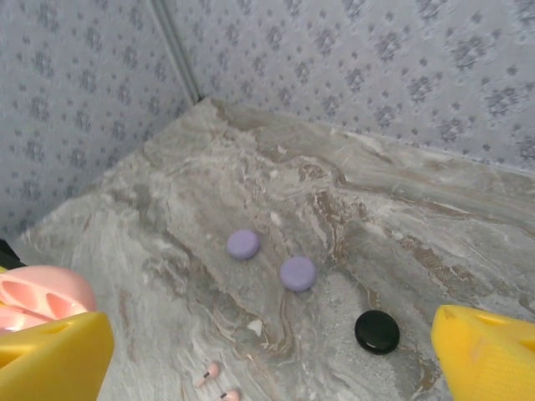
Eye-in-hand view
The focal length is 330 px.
> Gripper-to-black disc @ [376, 332] alignment offset, please. Report lengths in cm. Round it.
right by 12 and down by 22
> Tell me how much farther the gripper must advance to line up with the black disc @ [376, 332]. Report lengths in cm. Round it. Just the number.
20
